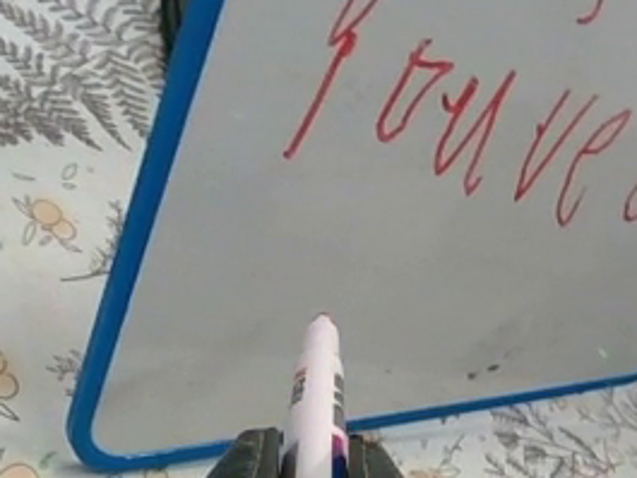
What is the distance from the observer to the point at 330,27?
0.737 ft

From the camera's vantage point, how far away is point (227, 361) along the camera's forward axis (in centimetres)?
27.6

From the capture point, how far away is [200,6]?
202mm

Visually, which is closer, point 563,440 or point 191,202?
point 191,202

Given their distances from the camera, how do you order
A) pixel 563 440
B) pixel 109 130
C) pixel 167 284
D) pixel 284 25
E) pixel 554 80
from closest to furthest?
1. pixel 284 25
2. pixel 167 284
3. pixel 554 80
4. pixel 109 130
5. pixel 563 440

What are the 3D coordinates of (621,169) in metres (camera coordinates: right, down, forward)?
(0.106, -0.024, 0.332)

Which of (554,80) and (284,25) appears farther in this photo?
(554,80)

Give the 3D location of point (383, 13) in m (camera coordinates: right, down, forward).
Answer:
(0.015, -0.053, 0.231)

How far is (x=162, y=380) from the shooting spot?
26.4cm

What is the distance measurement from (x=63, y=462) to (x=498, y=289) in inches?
6.41

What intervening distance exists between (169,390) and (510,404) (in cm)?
18.6

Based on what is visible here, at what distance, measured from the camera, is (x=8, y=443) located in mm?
251

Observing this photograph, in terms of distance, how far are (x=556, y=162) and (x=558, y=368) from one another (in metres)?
0.13

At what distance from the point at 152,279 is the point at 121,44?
165mm

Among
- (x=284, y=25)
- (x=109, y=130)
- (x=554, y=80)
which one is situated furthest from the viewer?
(x=109, y=130)

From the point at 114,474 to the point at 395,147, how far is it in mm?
122

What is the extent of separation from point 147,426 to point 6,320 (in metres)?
0.05

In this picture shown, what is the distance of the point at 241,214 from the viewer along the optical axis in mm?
244

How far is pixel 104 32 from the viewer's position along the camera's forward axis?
0.37 metres

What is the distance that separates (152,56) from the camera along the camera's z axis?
38.4cm

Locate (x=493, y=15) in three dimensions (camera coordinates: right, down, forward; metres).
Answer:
(0.046, -0.057, 0.252)

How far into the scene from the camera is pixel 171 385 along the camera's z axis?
26.8cm
